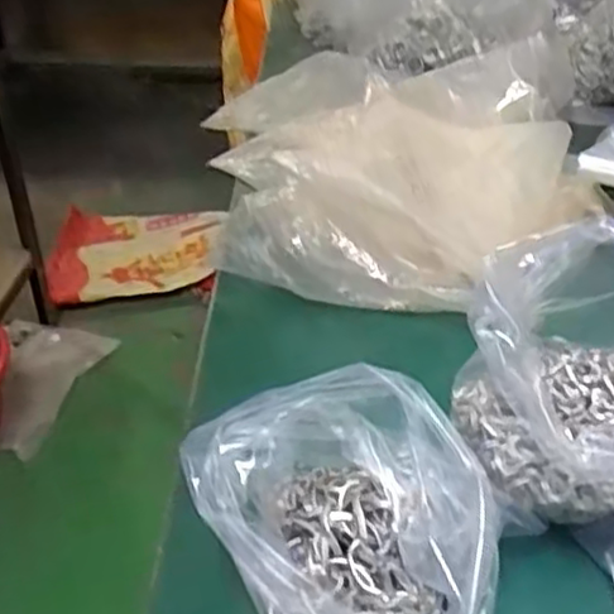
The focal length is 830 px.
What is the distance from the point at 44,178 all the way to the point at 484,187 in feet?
6.545

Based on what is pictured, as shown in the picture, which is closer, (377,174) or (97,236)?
(377,174)

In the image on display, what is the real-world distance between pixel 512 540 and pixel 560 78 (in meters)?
0.702

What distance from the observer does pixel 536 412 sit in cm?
45.3

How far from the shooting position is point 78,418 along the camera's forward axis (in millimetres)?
1580

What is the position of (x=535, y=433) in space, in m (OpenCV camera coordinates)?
(0.125, 0.070, 0.449)

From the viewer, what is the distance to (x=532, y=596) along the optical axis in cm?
44.4

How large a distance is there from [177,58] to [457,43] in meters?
1.529

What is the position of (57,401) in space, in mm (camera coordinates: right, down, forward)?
(-460, 173, 1580)

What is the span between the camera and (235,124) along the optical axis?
951mm

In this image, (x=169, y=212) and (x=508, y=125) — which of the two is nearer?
(x=508, y=125)

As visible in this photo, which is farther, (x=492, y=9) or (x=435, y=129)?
(x=492, y=9)

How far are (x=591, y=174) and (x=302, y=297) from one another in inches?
10.32

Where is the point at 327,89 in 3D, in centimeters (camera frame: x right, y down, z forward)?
(2.6, -27.2, 102.0)

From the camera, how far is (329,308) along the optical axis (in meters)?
0.656

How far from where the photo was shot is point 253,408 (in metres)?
0.417

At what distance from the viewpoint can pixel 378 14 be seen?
44.69 inches

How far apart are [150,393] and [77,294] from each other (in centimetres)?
35.4

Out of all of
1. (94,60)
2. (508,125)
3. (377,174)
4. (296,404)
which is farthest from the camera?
(94,60)

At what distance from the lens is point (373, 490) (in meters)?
0.447

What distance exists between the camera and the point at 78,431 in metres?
1.547

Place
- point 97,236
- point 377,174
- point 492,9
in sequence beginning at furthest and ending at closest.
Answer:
point 97,236, point 492,9, point 377,174

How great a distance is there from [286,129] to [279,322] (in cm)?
30.1
